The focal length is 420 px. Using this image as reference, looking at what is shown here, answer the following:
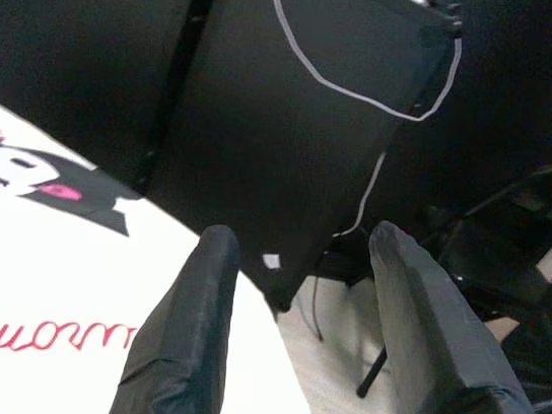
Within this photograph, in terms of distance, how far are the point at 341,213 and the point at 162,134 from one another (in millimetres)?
436

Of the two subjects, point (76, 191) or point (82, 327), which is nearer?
point (82, 327)

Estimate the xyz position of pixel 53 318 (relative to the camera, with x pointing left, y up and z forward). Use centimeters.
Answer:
(14.5, -7.2, 26.7)

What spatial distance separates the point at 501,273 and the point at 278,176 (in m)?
0.569

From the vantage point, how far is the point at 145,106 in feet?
2.895

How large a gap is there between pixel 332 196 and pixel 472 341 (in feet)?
2.689

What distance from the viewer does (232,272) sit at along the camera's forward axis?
9.1 centimetres

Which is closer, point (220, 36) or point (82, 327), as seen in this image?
point (82, 327)

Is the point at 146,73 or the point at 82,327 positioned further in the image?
the point at 146,73

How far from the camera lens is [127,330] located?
0.289 m

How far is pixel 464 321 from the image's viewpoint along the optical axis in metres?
0.068

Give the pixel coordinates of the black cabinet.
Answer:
(318, 102)

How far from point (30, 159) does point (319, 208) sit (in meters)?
0.598

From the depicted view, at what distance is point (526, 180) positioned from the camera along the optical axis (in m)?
0.907

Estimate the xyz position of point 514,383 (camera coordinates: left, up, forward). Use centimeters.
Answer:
(-3.5, -2.6, 6.2)

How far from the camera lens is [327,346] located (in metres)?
1.129

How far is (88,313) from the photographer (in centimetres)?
28.4

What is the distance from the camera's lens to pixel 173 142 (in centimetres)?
92.8
